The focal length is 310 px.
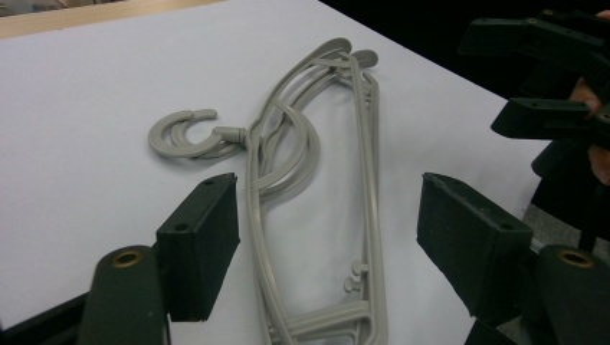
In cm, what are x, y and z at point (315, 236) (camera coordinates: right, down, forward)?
(0.8, 4.9, 24.0)

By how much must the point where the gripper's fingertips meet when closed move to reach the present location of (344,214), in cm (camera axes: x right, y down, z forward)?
(2.3, 2.8, 14.6)

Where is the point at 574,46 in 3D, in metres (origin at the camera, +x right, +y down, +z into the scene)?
(0.183, -0.085, 0.210)

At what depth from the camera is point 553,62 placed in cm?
22.2

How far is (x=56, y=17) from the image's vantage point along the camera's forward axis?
1.309ft

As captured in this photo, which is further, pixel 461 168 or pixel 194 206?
pixel 461 168

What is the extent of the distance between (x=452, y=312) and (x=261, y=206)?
15.8cm

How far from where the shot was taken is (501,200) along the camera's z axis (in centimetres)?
30.8

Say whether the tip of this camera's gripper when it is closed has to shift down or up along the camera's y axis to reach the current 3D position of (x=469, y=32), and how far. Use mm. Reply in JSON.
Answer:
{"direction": "up", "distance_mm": 108}

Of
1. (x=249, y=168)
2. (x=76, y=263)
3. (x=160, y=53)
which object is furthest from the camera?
(x=160, y=53)

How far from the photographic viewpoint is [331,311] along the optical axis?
0.17 meters

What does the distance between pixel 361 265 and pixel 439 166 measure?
0.18 m

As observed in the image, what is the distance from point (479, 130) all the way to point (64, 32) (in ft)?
1.65

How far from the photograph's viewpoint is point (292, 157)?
0.889 feet

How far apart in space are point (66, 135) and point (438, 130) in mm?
371

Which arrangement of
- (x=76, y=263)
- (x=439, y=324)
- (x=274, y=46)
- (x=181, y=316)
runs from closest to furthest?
(x=181, y=316) → (x=76, y=263) → (x=439, y=324) → (x=274, y=46)

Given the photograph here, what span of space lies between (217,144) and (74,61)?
0.637 feet

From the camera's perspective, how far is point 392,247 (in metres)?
0.25

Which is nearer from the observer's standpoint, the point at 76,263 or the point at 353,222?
the point at 76,263

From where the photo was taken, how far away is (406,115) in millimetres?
375

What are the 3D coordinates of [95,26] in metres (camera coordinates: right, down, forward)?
(-0.252, -0.176, 0.373)

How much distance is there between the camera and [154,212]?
22.5 cm

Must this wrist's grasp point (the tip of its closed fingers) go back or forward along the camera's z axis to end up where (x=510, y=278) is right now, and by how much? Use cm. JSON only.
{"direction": "back", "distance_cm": 4.9}

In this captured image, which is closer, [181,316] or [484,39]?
[181,316]

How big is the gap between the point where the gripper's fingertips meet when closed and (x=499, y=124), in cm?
12.6

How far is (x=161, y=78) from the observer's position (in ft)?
1.09

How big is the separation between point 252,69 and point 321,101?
0.10 meters
